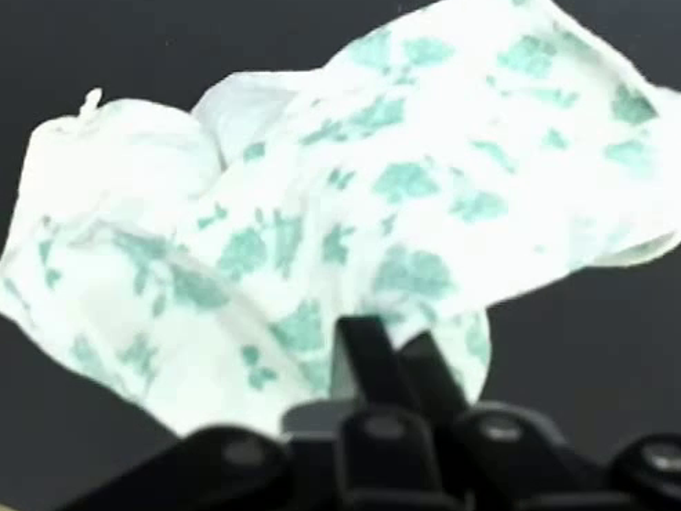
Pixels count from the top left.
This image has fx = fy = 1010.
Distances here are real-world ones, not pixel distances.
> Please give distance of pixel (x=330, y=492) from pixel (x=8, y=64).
44.8 cm
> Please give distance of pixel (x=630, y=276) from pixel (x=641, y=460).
46.4 cm
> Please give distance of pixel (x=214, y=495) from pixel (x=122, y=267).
7.4 cm
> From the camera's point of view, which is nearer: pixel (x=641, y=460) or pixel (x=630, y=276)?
pixel (x=641, y=460)
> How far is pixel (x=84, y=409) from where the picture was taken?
58.5 cm
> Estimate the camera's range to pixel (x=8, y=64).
51.6 cm
